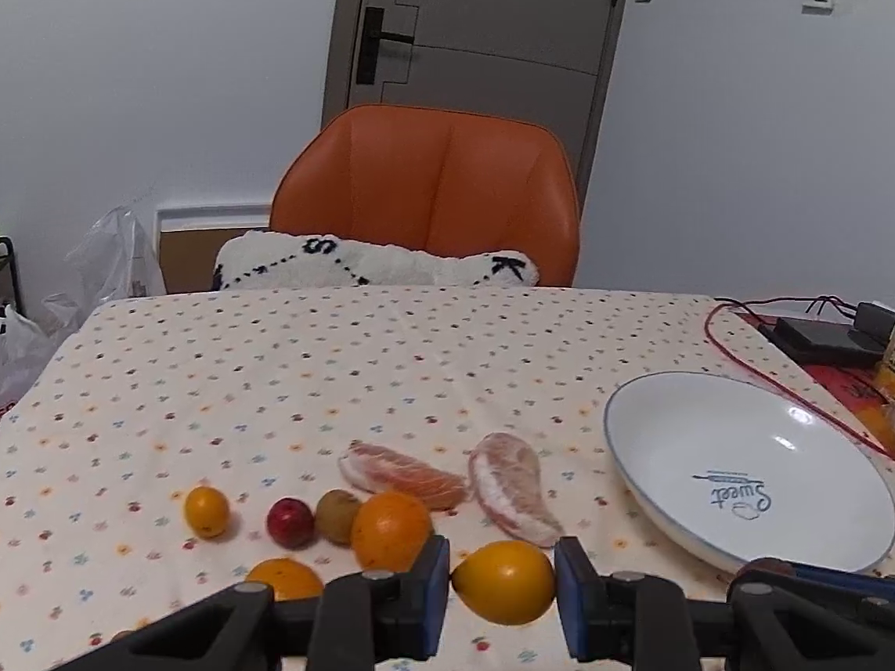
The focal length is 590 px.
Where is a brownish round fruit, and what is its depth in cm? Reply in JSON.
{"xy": [337, 509], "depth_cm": 27.4}
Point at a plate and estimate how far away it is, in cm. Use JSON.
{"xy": [741, 474], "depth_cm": 38.3}
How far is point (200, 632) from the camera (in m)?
0.084
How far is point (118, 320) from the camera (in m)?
0.436
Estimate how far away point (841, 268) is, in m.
0.996
